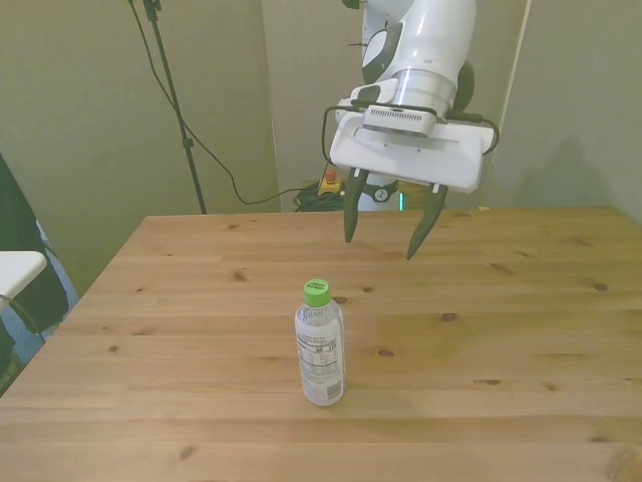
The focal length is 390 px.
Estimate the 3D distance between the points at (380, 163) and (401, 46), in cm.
15.2
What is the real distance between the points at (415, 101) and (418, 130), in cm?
3.6
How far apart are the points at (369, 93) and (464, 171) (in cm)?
16.1
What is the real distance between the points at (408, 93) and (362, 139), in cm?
8.2
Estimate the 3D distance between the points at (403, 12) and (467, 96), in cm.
21.5
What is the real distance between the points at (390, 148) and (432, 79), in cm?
9.3
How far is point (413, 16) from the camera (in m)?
0.494
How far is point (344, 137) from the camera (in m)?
0.536
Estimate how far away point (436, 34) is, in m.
0.471
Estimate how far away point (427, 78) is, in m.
0.471
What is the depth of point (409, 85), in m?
0.477
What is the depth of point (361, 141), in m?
0.525
